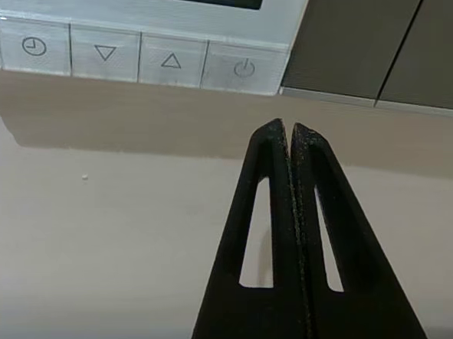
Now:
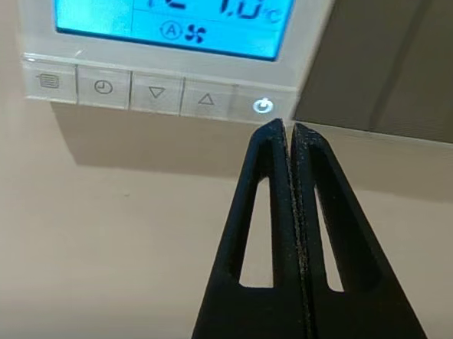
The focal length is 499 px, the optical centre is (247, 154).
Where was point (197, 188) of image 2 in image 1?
[169, 170]
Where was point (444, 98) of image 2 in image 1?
out of view
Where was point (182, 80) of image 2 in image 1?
[138, 36]
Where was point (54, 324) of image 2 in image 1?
[15, 321]
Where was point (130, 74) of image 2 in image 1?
[68, 28]
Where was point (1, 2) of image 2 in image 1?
out of view
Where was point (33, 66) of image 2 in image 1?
out of view
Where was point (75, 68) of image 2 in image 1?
out of view
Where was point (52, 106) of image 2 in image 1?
out of view
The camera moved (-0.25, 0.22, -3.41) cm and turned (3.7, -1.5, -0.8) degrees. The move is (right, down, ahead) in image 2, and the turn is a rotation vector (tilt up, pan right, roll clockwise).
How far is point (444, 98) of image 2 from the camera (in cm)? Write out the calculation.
In image 1: out of view, so can't triangulate
Depth by eye ≈ 16.9 cm
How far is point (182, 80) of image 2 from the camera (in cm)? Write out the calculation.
In image 1: (138, 36)
Lens distortion: small
Corrected for the turn = (138, 36) rotated by (-3.7, 1.5, 0.8) degrees = (154, 69)
Parallax in x = 154 - 182 = -28 px
Pixels from centre = 154 - 247 = -93 px
Depth = (focal length × move right - pixels from centre × move ahead) / parallax = (499 × (-0.25) - (-93) × (-3.41)) / (-28) = (-124.75 - 317.13) / (-28) = -441.88 / (-28) = 15.8 cm
